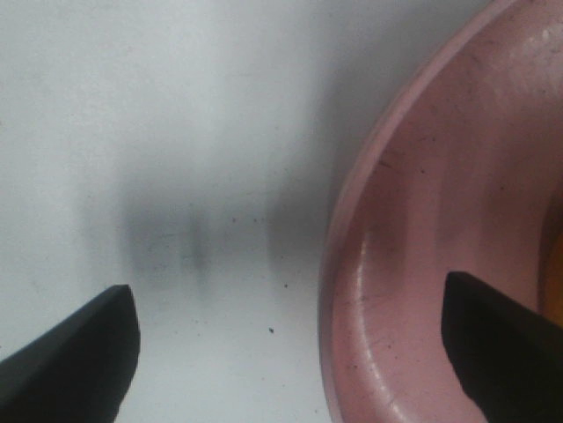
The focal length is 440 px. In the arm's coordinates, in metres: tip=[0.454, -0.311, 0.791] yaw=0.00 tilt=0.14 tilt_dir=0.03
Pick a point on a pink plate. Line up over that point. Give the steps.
Pink plate: pixel (422, 265)
Going straight down, the gripper lands at: (276, 265)
Gap right in the picture ≈ 0.047 m
Gap up in the picture ≈ 0.004 m
Picture right, in the arm's axes = (cos(yaw), sin(yaw)) = (cos(0.00), sin(0.00)) = (1.000, 0.000)
Picture up, in the arm's axes = (-sin(yaw), cos(yaw)) = (0.000, 1.000)
Move = gap right × picture right + gap up × picture up = 0.047 × (1.000, 0.000) + 0.004 × (0.000, 1.000) = (0.047, 0.004) m
Target = tip + move = (0.454, -0.311) + (0.047, 0.004) = (0.501, -0.307) m
Distance to move = √(0.047² + 0.004²) = 0.047 m
Lined up already (within 0.02 m)? 0.047 ≥ 0.02, so no
